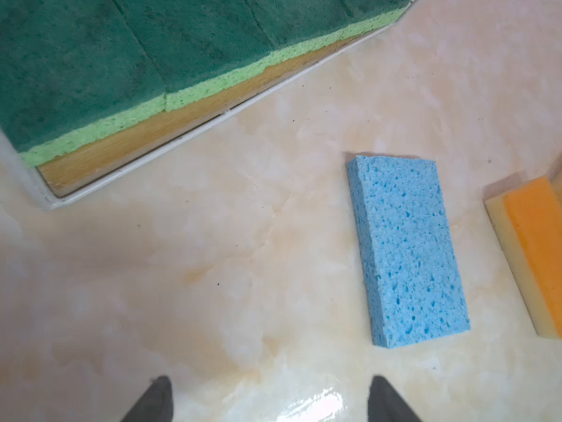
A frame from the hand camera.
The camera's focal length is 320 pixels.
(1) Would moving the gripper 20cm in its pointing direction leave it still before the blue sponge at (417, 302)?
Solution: no
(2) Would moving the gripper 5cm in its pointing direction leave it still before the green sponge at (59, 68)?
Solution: yes
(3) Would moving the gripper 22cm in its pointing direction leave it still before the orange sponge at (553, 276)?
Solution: no
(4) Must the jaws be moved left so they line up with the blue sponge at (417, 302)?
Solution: no
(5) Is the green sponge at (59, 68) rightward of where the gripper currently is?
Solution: no
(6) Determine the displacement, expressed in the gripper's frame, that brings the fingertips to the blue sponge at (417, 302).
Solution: 10.1cm to the right, 5.6cm down, 10.1cm forward
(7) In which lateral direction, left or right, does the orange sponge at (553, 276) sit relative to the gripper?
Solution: right
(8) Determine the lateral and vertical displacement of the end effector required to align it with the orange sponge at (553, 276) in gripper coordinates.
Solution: 23.7cm to the right, 7.4cm down
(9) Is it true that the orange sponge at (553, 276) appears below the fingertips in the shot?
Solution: no
